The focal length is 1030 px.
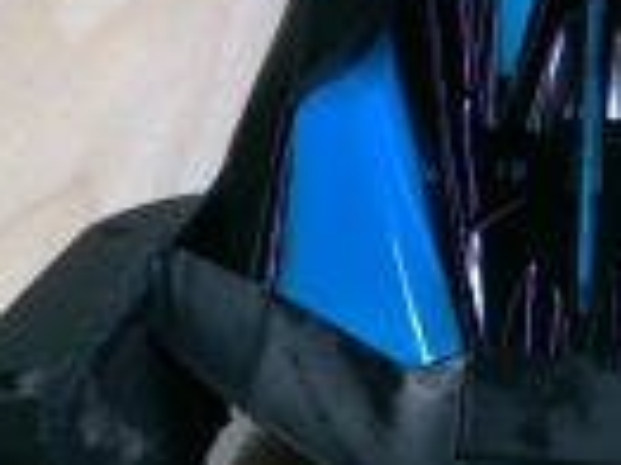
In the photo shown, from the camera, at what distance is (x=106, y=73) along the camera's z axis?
141 millimetres

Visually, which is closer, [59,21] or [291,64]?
[291,64]

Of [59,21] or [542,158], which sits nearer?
[542,158]

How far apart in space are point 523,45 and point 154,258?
0.110 ft

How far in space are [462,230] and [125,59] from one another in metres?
0.077

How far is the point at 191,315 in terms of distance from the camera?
7.9 cm

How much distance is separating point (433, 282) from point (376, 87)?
0.018 m

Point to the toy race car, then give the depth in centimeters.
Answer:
(604, 102), 7.6 centimeters

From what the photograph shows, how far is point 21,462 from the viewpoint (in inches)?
2.69

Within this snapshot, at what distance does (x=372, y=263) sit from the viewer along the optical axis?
77 millimetres

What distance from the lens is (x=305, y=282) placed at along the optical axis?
0.257ft

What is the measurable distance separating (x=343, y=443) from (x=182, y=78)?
0.255 feet

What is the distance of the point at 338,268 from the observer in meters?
0.078

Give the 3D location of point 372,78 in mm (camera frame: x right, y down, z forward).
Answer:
(5, -13, 84)

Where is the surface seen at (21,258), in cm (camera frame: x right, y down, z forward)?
(-3.4, 0.3, 13.1)

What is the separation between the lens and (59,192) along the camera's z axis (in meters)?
0.134

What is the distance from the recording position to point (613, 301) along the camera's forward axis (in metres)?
0.071
